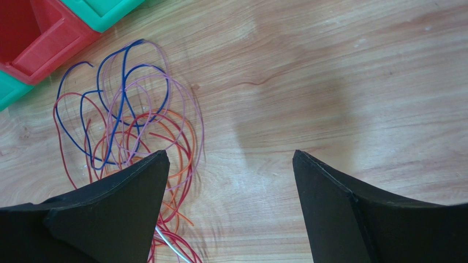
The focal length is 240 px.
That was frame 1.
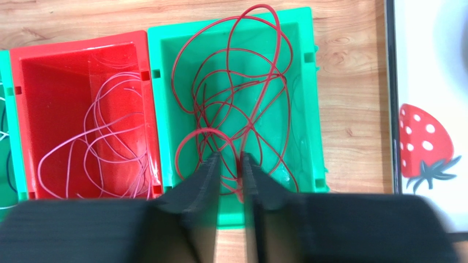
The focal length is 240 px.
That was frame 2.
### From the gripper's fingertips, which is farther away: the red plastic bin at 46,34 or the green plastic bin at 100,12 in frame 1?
the red plastic bin

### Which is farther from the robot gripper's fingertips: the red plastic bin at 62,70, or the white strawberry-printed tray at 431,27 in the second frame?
the white strawberry-printed tray

